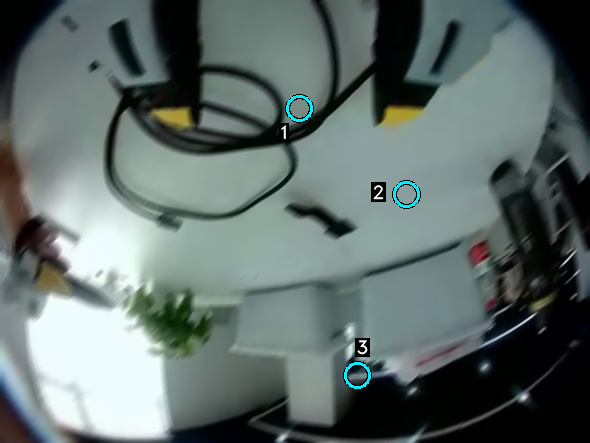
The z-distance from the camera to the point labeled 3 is 3751 mm.
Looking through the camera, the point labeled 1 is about 127 mm away.
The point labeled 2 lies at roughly 231 mm from the camera.
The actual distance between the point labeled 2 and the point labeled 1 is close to 180 mm.
